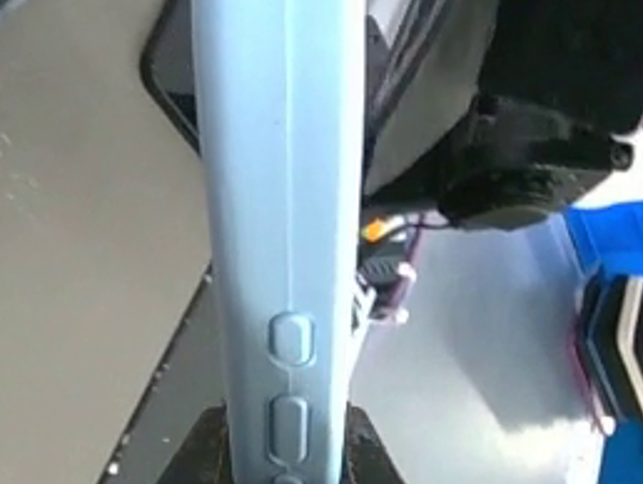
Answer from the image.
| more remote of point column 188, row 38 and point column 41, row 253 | Point column 188, row 38 |
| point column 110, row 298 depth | 387 mm |
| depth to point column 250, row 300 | 93 mm |
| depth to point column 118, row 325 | 390 mm |
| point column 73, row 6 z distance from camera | 382 mm |
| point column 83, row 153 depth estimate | 381 mm |
